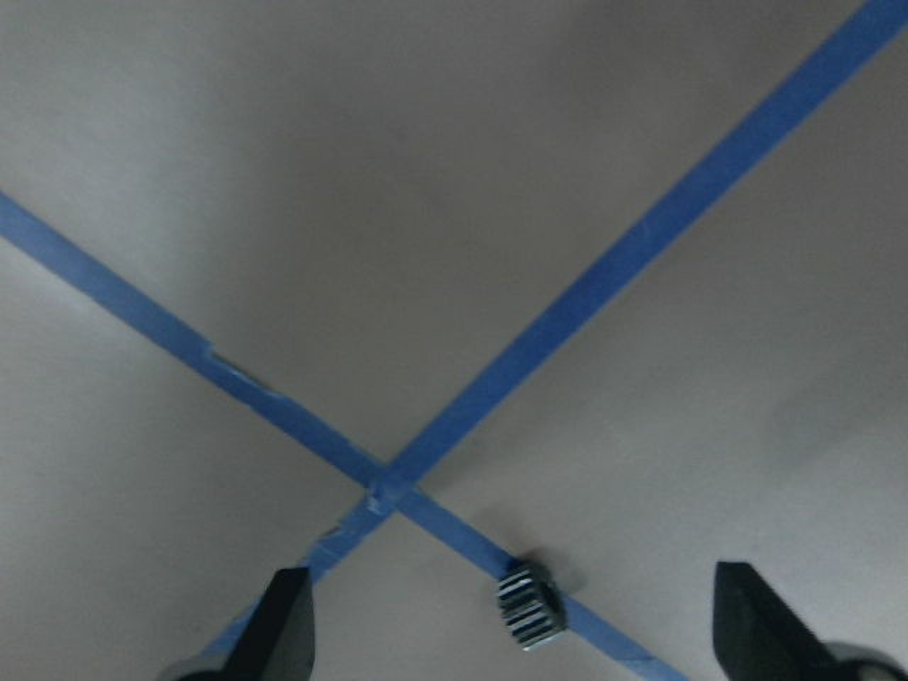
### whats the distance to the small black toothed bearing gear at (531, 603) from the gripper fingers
~3.4 cm

